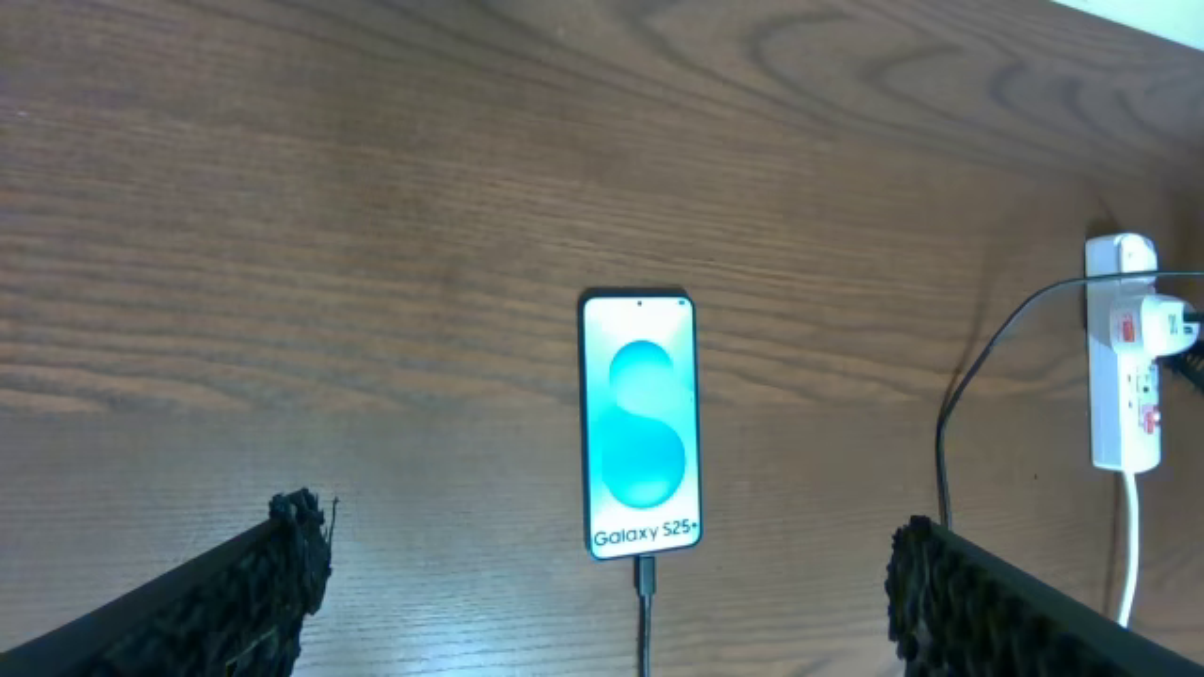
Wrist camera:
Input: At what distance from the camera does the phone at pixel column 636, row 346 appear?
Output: Around 37.2 cm.
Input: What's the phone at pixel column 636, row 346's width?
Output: Best guess: 7.5 cm.
